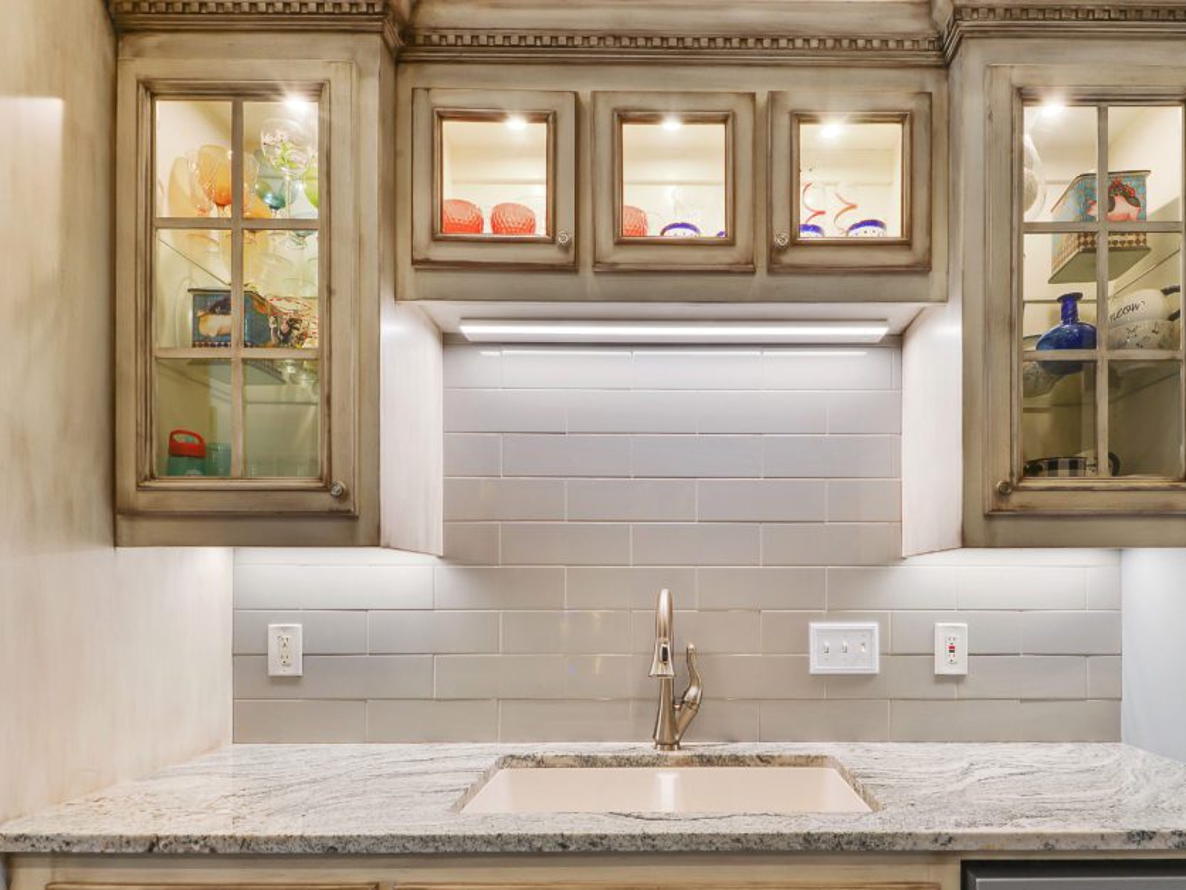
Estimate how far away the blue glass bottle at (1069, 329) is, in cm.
161.0
